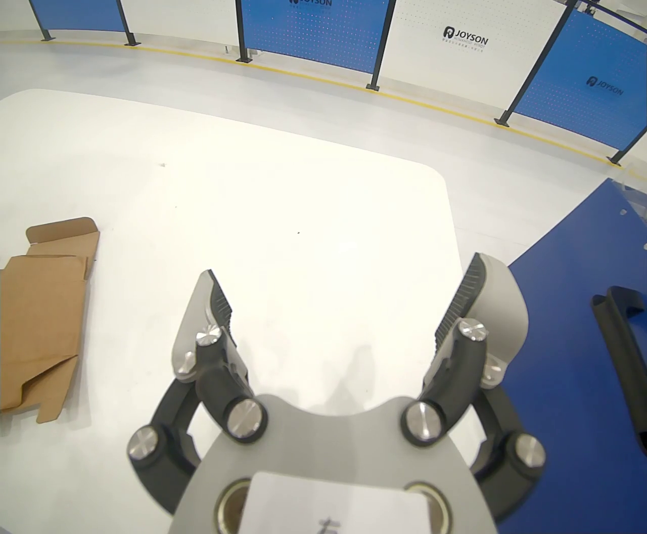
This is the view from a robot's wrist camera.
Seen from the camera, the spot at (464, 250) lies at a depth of 139 centimeters.
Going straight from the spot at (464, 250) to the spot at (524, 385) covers 127 centimeters.
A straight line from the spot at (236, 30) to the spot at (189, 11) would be 57 centimeters long.
